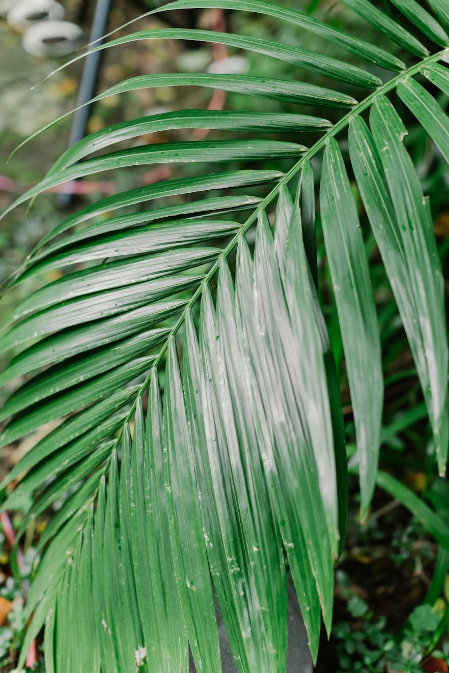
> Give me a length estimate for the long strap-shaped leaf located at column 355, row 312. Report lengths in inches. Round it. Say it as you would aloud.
fourteen inches
